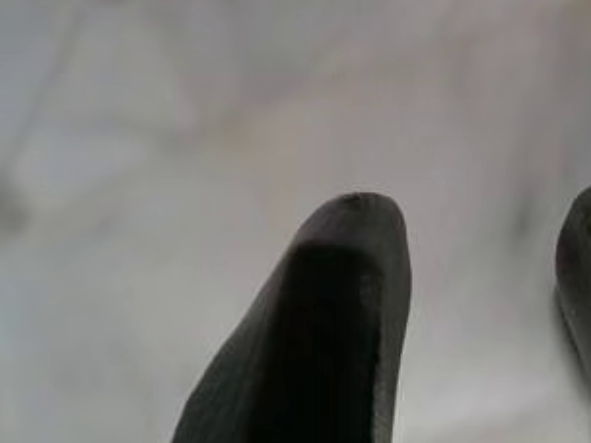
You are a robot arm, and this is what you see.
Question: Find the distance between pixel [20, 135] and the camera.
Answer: Around 86.9 centimeters.

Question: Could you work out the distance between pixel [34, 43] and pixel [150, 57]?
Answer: Around 13.0 centimeters.

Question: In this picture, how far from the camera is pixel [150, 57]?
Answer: Around 82.4 centimeters.

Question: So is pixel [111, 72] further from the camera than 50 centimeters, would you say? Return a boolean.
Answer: True

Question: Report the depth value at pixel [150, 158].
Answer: Around 82.6 centimeters.

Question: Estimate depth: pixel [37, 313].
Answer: Around 87.0 centimeters.

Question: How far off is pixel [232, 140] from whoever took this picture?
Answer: Around 79.7 centimeters.

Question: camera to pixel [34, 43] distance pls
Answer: Around 86.1 centimeters.

